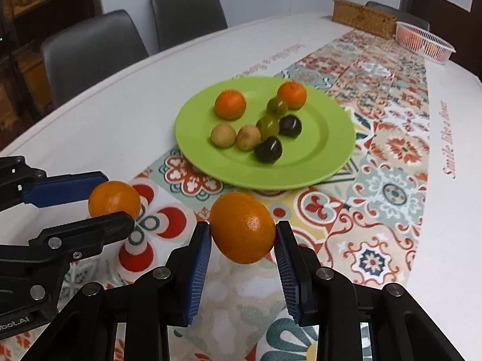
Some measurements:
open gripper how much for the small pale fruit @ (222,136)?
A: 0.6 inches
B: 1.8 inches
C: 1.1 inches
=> C
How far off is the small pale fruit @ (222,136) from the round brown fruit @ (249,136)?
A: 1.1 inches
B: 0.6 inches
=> A
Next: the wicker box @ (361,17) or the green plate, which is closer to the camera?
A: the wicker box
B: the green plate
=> B
